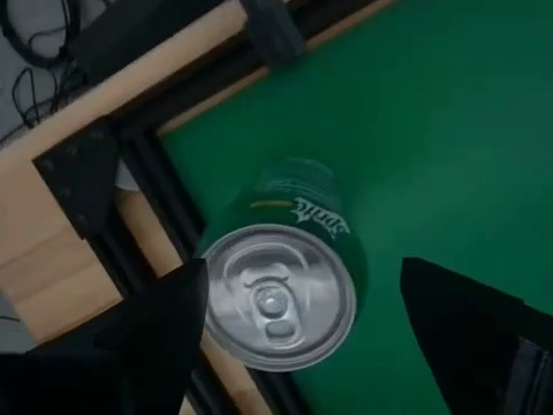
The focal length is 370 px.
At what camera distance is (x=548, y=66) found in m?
0.205

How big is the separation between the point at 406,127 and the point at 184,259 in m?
0.160

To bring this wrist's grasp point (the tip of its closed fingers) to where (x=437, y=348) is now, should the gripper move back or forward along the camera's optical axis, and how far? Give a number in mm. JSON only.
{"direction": "back", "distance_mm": 21}

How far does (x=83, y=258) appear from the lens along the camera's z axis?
0.871 ft

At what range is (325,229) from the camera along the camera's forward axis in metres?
0.119

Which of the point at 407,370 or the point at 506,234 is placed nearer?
the point at 506,234

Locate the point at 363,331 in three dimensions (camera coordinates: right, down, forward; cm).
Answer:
(6.0, 8.5, 25.7)

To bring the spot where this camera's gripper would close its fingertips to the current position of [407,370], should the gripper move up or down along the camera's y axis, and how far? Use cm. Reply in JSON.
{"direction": "down", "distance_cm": 9.4}

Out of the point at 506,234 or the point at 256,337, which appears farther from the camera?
the point at 506,234

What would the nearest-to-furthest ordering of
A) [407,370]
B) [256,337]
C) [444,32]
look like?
[256,337], [444,32], [407,370]

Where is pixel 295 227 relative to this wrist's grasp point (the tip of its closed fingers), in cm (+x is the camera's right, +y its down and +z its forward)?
(-0.2, -1.4, 0.3)

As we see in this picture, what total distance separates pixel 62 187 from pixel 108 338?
20.8 cm

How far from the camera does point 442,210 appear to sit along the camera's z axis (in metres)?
0.231

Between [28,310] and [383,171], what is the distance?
0.935ft

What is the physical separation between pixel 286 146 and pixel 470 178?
11.2 cm

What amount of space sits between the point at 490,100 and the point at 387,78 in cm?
5.8

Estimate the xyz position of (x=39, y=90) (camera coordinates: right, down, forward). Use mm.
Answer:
(-723, -357, 1115)

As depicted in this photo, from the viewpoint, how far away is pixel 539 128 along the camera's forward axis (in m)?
0.213

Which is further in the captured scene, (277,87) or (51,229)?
(51,229)

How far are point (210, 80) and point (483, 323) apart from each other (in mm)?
188

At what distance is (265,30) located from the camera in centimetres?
19.4

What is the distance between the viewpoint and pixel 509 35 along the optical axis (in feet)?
0.666

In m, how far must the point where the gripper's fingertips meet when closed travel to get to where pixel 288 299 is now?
0.012

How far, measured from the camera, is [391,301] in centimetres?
24.9

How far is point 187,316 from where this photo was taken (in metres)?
0.086

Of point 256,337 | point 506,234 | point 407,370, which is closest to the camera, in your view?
point 256,337

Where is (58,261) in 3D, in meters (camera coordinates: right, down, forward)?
(-0.161, 0.040, 0.269)
